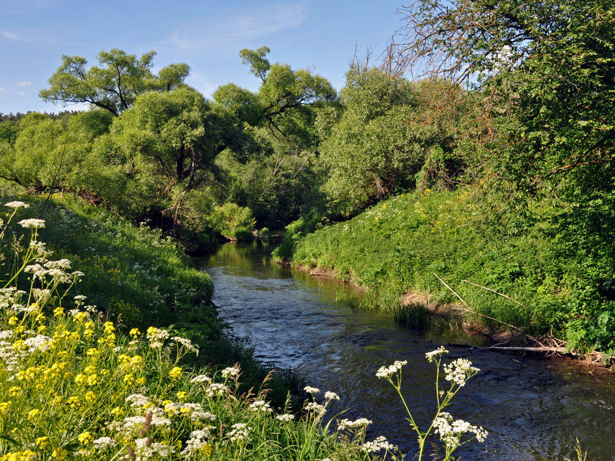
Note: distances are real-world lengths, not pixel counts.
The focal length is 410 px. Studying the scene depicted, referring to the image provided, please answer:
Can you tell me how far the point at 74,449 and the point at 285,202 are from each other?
5172 centimetres

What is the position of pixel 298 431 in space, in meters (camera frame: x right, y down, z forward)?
(-0.11, 2.34, 4.80)

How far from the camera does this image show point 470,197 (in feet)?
32.4

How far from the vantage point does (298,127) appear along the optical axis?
4331cm

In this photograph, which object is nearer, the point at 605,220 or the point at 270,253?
the point at 605,220

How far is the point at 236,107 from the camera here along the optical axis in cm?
3253

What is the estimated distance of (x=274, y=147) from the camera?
193 feet

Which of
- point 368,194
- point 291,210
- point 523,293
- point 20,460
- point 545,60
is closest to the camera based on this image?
point 20,460

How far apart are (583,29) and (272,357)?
9.17m

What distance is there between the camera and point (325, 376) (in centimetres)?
893

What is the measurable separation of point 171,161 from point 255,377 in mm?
23013

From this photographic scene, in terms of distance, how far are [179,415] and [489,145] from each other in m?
8.09

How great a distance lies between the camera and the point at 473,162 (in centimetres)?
1027

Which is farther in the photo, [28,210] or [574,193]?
[28,210]

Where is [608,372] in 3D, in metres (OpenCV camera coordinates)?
(6.28, 2.97, 8.65)

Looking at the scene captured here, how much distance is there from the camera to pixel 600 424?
6794 mm

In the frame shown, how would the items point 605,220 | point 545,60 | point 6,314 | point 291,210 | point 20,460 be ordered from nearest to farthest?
point 20,460
point 6,314
point 545,60
point 605,220
point 291,210

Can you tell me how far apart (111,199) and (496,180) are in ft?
67.5

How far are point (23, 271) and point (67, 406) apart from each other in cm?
563

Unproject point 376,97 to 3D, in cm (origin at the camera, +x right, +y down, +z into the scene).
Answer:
(442, -853, 2648)

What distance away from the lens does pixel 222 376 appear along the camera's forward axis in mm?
6087

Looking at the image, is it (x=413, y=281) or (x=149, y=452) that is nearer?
(x=149, y=452)

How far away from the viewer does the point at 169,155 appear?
2689 cm
